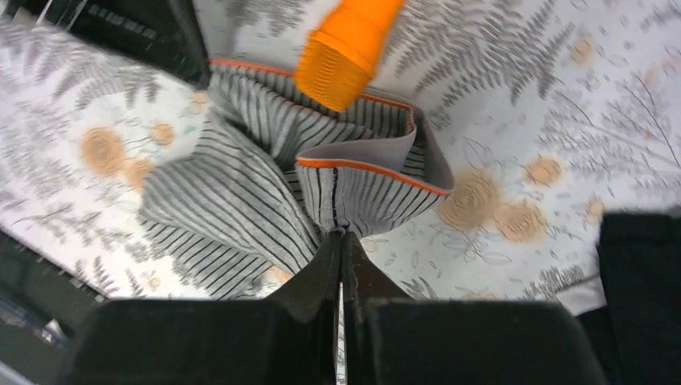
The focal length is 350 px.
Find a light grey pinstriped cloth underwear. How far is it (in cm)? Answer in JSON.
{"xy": [221, 212], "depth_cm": 24.6}
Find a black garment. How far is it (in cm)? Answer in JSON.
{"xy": [632, 328], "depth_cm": 21.3}
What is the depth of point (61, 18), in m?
0.168
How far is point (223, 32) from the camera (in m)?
0.253
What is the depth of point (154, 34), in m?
0.195
